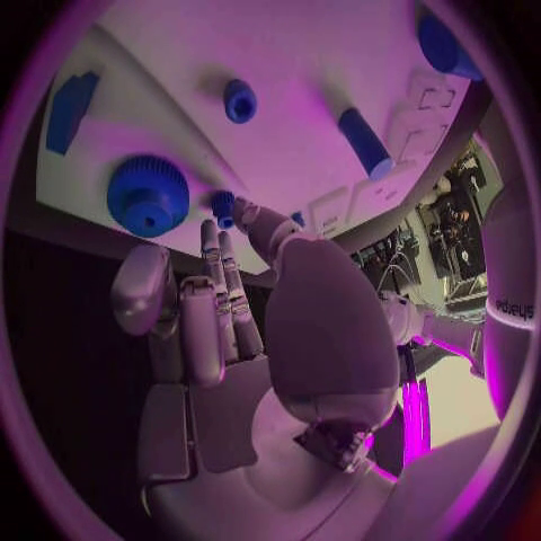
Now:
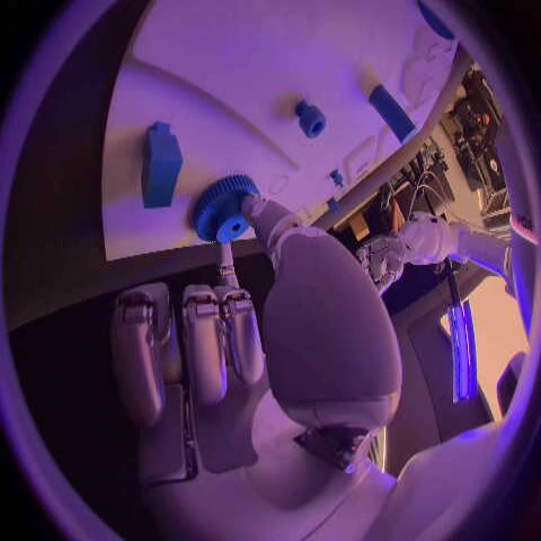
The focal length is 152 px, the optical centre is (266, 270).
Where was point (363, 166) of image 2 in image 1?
[331, 220]
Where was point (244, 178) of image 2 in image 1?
[171, 167]
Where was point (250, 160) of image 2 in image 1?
[180, 148]
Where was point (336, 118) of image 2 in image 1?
[295, 135]
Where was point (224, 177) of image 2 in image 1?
[148, 158]
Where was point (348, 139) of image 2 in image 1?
[314, 176]
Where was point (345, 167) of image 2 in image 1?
[310, 214]
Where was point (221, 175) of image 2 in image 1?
[144, 153]
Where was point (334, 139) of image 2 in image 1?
[293, 165]
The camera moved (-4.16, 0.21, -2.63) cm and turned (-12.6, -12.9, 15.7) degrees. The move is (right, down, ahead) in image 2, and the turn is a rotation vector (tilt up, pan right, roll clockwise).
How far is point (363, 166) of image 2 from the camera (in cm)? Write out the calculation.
Match in image 1: (331, 220)
Lens distortion: too large to triangulate
Estimated depth ≈ 19.6 cm
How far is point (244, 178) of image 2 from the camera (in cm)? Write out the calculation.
Match in image 1: (171, 167)
Lens distortion: too large to triangulate
Estimated depth ≈ 10.3 cm
